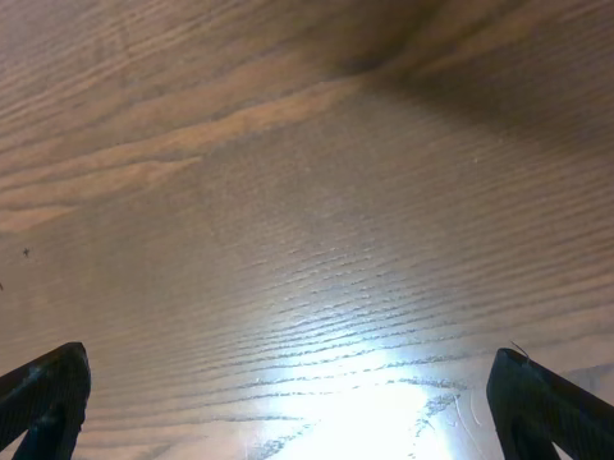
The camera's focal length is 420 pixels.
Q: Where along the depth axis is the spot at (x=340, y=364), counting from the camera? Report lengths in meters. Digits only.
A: 0.256
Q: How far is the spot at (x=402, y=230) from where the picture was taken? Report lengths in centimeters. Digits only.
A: 24.3
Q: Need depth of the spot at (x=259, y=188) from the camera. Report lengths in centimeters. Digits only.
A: 26.0
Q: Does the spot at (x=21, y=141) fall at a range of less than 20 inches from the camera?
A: yes
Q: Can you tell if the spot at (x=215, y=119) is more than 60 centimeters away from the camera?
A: no
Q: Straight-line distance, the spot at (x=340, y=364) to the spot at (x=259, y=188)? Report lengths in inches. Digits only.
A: 4.7
